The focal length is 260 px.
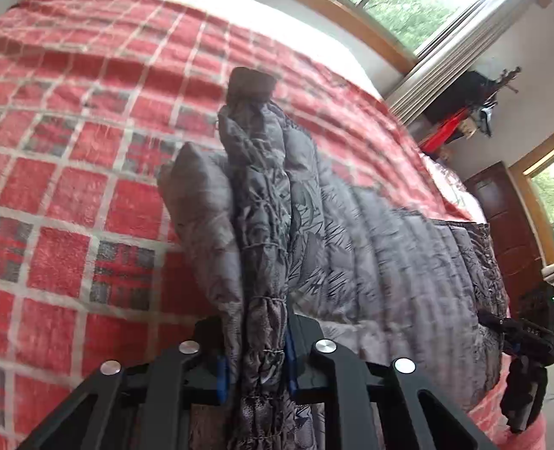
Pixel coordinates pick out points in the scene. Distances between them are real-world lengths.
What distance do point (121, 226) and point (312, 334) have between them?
14.4 cm

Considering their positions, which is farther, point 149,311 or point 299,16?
point 299,16

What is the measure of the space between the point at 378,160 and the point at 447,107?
2.012 meters

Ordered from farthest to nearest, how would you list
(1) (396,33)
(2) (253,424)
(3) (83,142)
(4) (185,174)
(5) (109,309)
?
1. (1) (396,33)
2. (3) (83,142)
3. (5) (109,309)
4. (4) (185,174)
5. (2) (253,424)

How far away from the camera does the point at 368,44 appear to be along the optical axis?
140.4 cm

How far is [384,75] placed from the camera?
1609 mm

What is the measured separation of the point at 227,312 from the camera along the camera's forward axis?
0.276ft

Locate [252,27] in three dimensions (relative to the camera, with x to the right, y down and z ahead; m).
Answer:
(-0.042, -0.430, 0.447)

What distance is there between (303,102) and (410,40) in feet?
6.185

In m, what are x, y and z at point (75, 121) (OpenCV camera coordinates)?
(-0.174, -0.094, 0.165)

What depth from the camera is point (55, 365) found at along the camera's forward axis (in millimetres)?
95

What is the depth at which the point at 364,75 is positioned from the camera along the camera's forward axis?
714 mm

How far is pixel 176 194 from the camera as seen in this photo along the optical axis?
0.332 ft

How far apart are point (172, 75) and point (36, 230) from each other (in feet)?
0.699

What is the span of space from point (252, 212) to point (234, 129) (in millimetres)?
45

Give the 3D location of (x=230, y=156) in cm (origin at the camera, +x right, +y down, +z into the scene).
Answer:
(-2.0, -3.0, 11.2)

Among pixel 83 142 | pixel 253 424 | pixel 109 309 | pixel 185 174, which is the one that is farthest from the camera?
pixel 83 142

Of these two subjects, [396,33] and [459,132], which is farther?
[459,132]

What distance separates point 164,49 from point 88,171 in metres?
0.226

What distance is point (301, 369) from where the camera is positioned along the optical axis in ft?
0.240

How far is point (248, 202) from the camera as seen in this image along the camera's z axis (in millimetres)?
100

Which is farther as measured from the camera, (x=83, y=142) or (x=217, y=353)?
(x=83, y=142)

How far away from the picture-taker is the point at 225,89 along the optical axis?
0.897 feet
